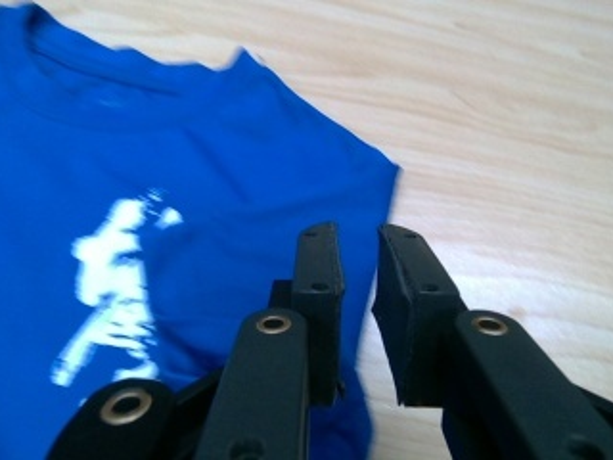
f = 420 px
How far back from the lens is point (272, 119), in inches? The depth is 8.0 in.
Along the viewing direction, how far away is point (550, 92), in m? Roughly 0.222 m from the viewpoint.
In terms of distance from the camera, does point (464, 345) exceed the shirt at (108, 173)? No.
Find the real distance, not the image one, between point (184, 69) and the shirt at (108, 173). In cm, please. That's roughly 7.2 cm.
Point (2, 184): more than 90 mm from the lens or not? Yes.
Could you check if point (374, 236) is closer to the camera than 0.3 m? Yes.
